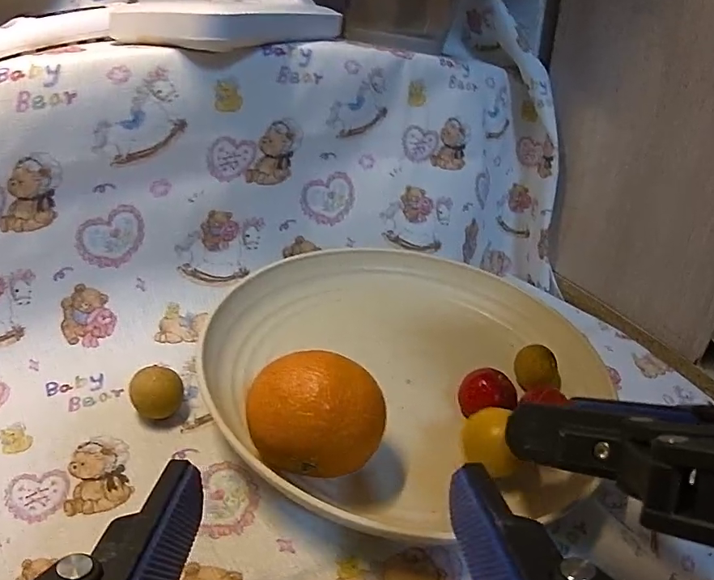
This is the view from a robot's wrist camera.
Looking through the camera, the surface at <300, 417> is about 6.1 inches away.
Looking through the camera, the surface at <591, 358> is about 9.3 inches away.
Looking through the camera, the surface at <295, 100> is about 10.2 inches away.
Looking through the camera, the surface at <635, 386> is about 11.1 inches away.
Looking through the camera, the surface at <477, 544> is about 3.7 inches away.
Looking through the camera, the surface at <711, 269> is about 11.5 inches away.
